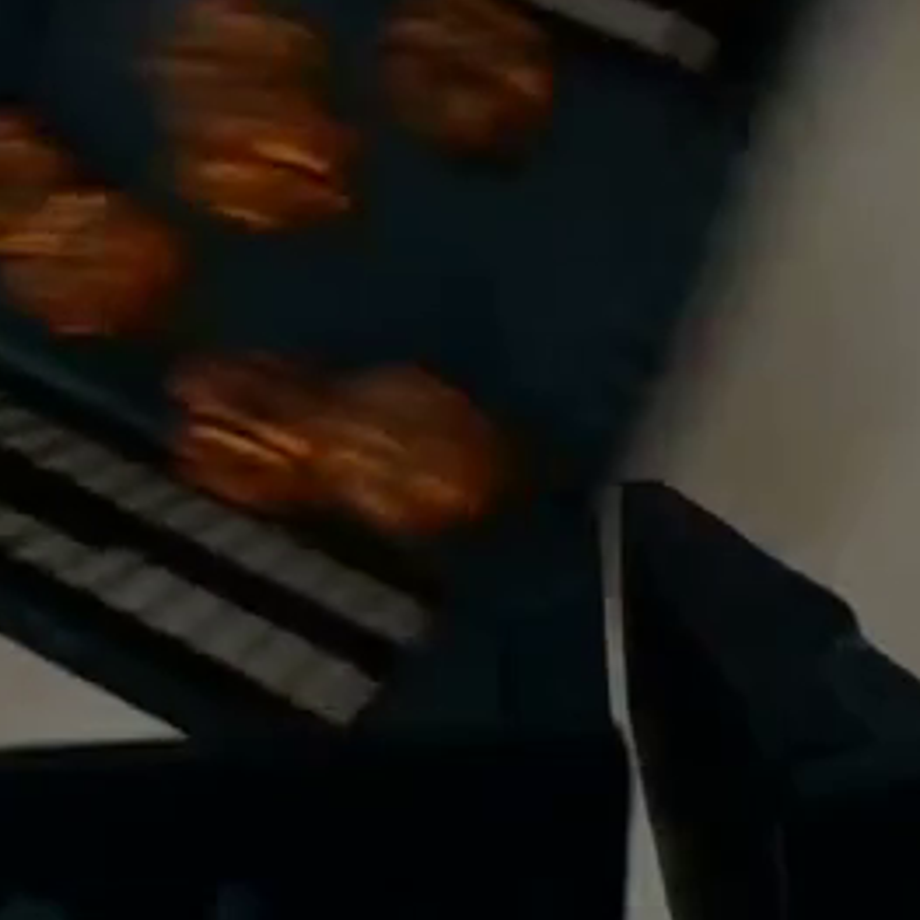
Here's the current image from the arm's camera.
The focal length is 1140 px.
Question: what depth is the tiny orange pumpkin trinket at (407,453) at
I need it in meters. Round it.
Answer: 0.17

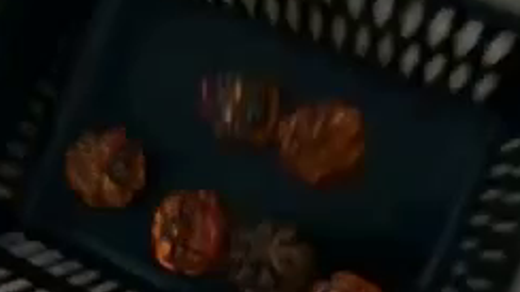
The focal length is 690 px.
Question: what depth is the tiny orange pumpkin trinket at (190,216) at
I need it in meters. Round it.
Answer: 0.19

